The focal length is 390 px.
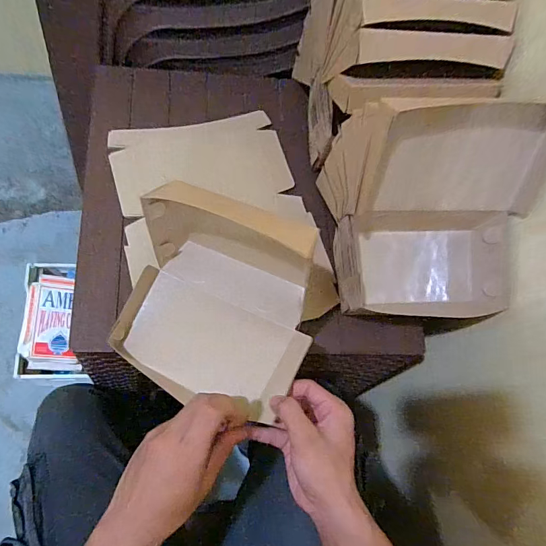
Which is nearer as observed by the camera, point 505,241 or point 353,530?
point 353,530

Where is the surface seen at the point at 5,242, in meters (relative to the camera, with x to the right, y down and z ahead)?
(-0.779, -0.084, 1.073)

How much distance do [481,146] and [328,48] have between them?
231 millimetres

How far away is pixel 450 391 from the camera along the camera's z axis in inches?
23.22

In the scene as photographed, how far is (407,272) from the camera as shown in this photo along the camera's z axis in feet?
1.734

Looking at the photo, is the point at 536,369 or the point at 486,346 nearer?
the point at 536,369

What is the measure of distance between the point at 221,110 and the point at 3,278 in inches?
31.77

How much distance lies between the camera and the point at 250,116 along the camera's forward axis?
63.5 centimetres

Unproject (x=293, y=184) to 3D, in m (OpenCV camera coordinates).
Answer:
(0.022, -0.119, 0.600)

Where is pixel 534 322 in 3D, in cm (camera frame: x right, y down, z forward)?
(27.5, 6.0, 46.2)

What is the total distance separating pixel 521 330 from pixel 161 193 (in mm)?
421

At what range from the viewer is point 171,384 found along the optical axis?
40.3cm

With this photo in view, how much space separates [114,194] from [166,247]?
131 mm

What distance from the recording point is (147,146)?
57.5cm

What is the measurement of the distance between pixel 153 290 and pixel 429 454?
491mm

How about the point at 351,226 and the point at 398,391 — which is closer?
the point at 351,226

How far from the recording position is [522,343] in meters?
0.475

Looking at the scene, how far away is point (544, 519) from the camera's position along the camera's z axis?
0.429 meters

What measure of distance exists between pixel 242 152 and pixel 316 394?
1.223 ft

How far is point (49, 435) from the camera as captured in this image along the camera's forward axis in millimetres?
447

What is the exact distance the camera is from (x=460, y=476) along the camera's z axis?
55.1 cm

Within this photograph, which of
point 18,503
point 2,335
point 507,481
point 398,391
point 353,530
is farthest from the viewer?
point 2,335

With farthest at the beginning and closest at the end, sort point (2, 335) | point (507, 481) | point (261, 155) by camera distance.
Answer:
point (2, 335), point (261, 155), point (507, 481)
